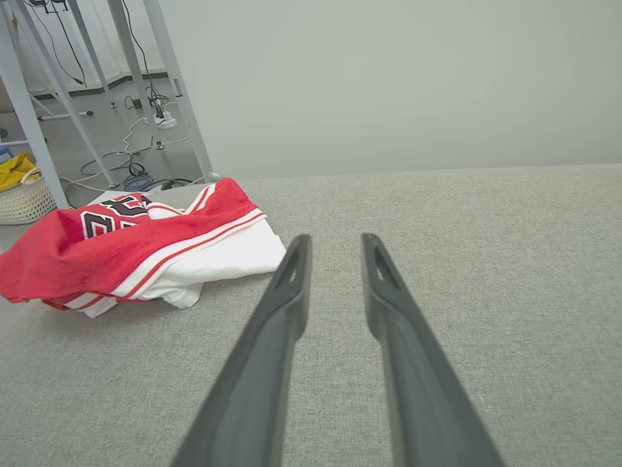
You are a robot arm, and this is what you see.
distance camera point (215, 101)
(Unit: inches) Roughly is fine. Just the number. 25
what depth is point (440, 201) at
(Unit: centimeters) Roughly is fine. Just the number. 37
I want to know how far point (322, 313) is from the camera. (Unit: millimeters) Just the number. 265
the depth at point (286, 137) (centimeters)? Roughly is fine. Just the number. 68
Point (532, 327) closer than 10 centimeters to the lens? No.
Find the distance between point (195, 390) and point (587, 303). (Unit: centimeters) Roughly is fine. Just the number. 31
